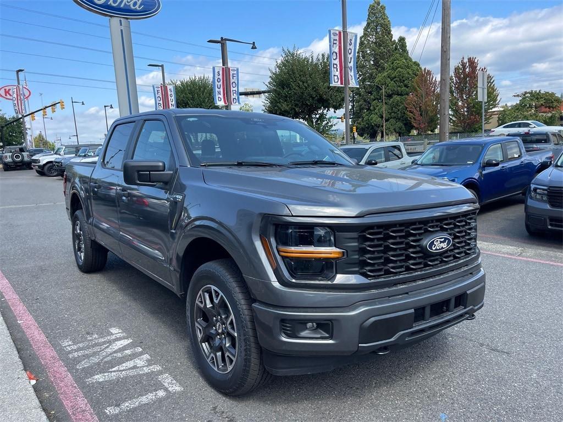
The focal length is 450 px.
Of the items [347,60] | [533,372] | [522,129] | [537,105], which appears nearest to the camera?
[533,372]

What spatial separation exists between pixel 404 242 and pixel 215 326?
4.36ft

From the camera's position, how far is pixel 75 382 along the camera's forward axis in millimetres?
3145

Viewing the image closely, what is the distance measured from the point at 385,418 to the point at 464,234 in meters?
1.28

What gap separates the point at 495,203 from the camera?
11305 mm

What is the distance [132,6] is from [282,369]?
14455mm

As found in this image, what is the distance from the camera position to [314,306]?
7.82ft

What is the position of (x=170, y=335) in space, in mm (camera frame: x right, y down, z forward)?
(-971, 1086, 3883)

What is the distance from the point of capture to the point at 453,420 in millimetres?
2602

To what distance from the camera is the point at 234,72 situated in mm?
24188

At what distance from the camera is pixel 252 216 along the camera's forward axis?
256 cm

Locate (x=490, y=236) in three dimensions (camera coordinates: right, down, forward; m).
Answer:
(3.56, 0.44, 7.58)

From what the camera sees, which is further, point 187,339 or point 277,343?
point 187,339

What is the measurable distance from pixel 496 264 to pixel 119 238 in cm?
471

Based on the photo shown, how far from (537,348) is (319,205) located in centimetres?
235

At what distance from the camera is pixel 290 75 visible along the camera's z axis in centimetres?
3195

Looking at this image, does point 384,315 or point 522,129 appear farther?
point 522,129

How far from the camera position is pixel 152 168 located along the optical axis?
3217mm

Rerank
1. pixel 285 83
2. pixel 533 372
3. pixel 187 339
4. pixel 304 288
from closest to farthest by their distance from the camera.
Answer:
pixel 304 288, pixel 533 372, pixel 187 339, pixel 285 83

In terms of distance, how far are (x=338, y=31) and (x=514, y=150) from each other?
9.67 m

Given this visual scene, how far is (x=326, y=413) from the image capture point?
271 centimetres

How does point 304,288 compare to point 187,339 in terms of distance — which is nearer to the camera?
point 304,288

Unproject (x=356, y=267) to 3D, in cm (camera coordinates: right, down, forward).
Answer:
(41, 31, 244)
